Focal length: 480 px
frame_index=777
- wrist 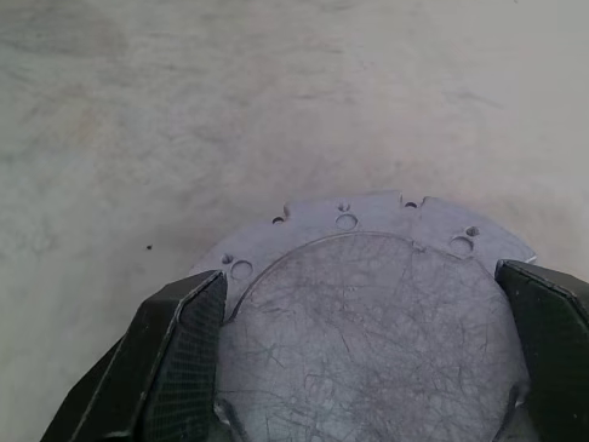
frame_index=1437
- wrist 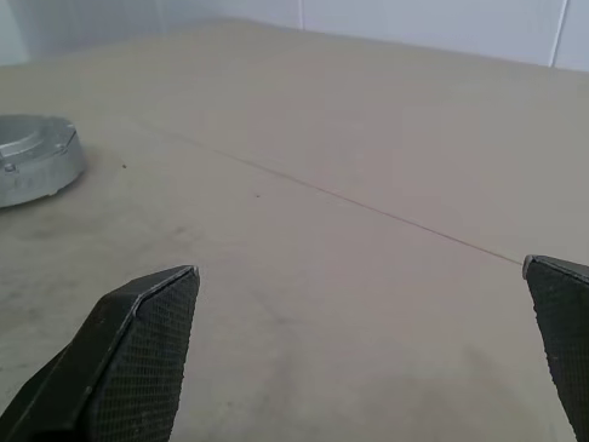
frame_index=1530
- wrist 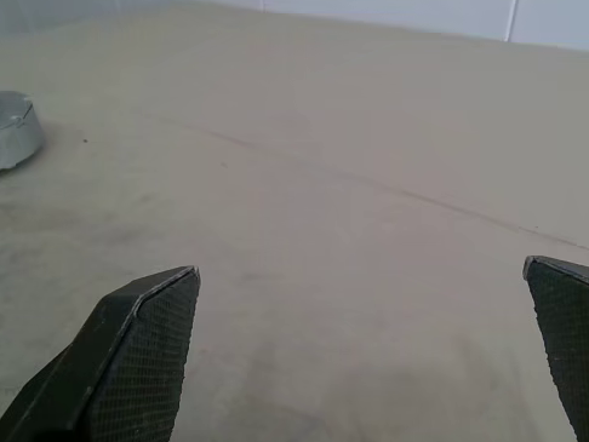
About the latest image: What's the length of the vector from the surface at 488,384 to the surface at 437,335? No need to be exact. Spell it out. twenty-eight millimetres
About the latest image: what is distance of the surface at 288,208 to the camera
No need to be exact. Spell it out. two hundred seventy-five millimetres
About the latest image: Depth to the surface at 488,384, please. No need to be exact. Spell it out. one hundred sixty-seven millimetres
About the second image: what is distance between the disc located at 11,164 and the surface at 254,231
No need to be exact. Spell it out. one hundred fifty-seven millimetres
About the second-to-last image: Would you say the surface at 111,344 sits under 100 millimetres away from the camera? yes
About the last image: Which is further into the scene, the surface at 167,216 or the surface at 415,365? the surface at 167,216
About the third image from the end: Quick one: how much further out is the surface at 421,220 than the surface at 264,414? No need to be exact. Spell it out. twenty-eight millimetres
